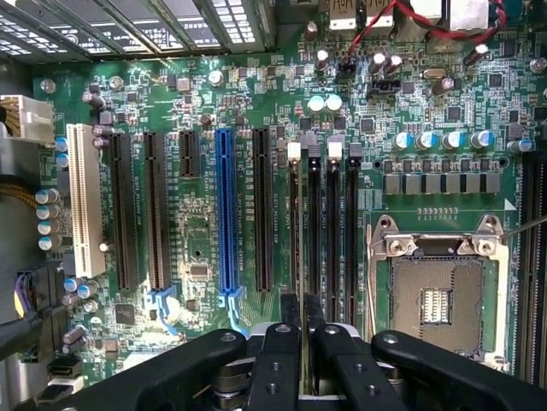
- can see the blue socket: YES
